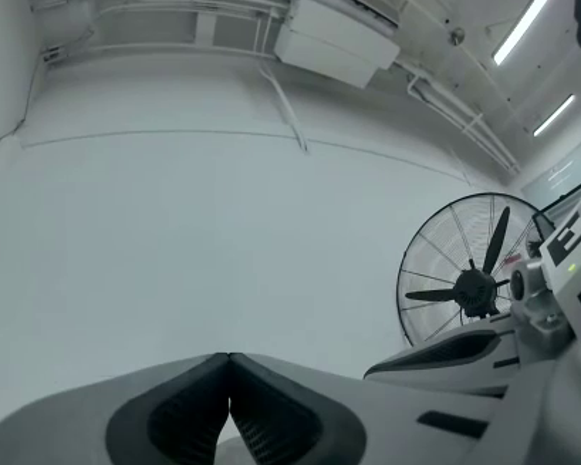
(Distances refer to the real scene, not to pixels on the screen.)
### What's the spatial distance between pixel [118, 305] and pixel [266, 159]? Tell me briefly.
Roughly 104 centimetres.

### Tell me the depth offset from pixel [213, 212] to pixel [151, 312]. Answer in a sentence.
That's about -30 centimetres.

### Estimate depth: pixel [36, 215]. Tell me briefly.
Close to 52 centimetres.

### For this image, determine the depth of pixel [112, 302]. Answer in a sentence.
Pixel [112, 302] sits about 56 centimetres away.

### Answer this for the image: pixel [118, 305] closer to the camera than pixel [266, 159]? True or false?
true

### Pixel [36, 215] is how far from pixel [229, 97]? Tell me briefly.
About 144 centimetres apart.

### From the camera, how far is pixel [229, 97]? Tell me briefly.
Roughly 142 centimetres from the viewpoint.

